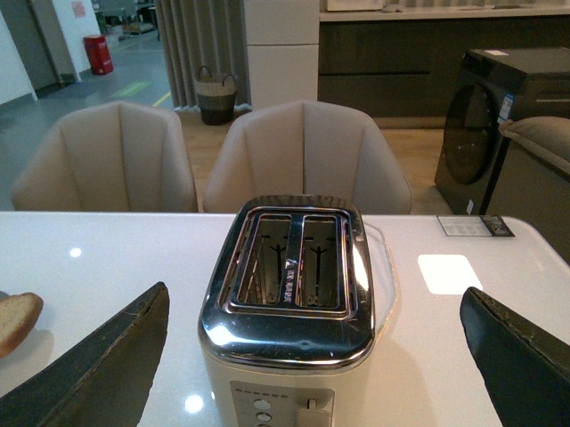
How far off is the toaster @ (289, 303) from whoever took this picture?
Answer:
~12.1 inches
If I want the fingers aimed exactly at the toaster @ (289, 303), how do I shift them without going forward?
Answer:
left: 0.2 inches, then down: 5.9 inches
